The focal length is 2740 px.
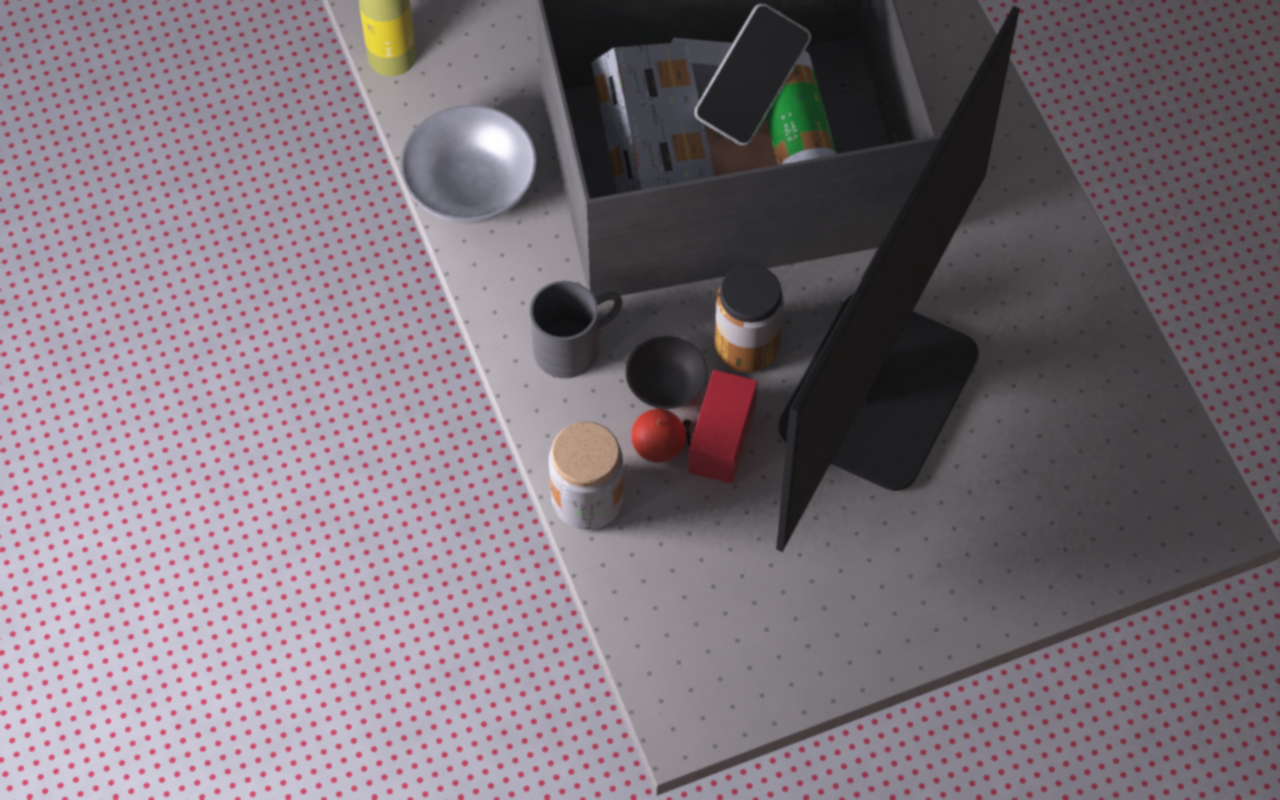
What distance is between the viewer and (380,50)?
3.31 metres

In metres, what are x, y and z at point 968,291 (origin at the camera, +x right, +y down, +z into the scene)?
(0.385, -0.127, 3.216)

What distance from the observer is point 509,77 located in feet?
11.01

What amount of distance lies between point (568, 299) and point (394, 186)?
107.4 cm

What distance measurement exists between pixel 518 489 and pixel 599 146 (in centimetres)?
76.6

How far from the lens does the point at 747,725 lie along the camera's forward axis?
2.97 meters

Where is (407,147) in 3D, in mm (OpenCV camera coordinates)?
(-276, -299, 3251)

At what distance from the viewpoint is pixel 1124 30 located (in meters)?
4.29

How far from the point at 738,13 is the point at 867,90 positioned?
7.53 inches

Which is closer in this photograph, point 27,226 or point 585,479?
point 585,479

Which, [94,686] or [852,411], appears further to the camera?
[94,686]

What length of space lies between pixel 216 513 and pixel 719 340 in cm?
106.6

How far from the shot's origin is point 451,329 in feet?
13.28

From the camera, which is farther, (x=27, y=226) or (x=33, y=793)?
(x=27, y=226)

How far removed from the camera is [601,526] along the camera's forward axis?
306.9 cm

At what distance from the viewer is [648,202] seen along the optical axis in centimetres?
304.2

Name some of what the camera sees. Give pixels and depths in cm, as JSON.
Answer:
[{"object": "box", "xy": [722, 426], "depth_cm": 306.3}, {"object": "phone", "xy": [752, 74], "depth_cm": 312.1}]

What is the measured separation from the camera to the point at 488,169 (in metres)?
3.29
